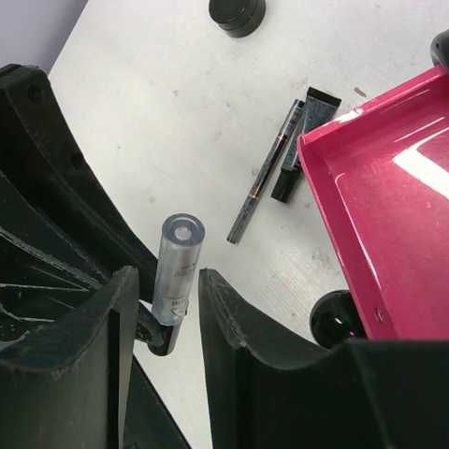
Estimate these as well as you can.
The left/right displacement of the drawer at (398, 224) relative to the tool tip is 11 cm right.
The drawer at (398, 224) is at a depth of 19 cm.
